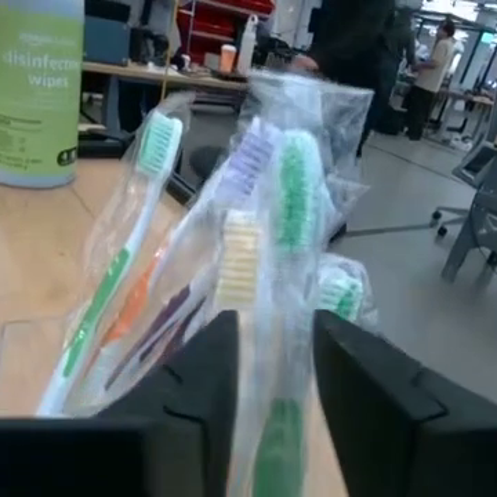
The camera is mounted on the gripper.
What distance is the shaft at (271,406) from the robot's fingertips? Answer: around 19 mm
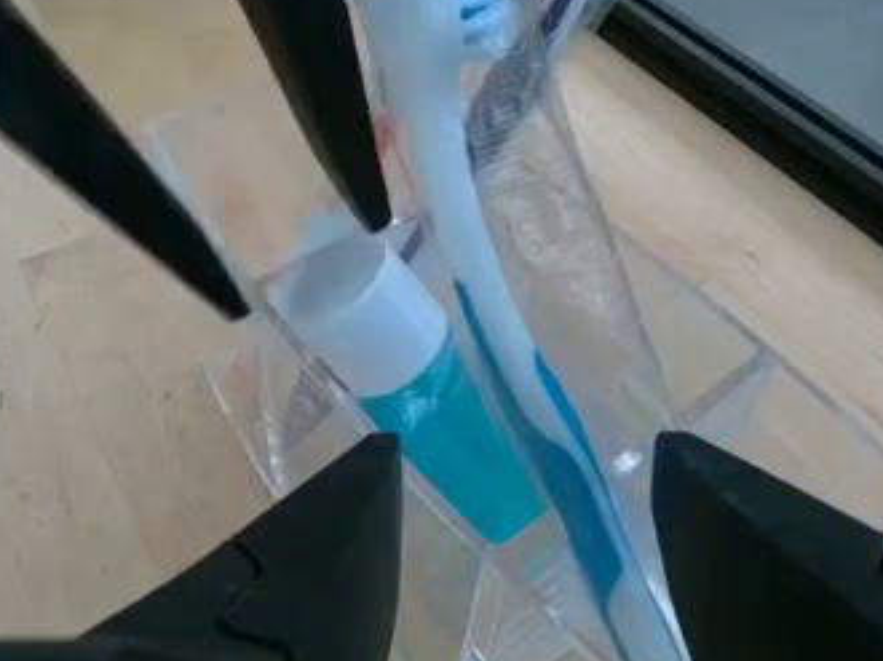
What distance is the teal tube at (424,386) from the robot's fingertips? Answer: around 58 mm
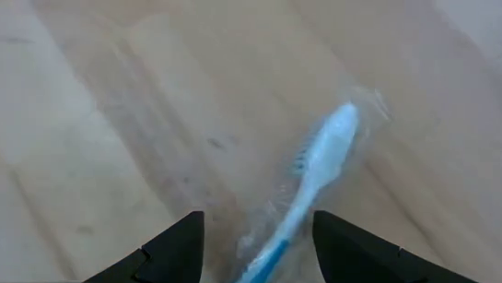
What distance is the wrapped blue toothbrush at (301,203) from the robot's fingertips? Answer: around 18 mm
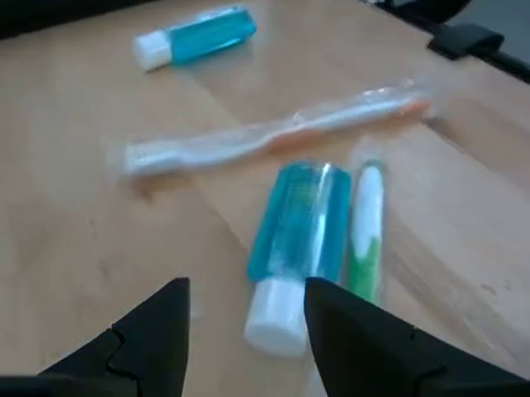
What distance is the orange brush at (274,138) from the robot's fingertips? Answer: around 134 mm
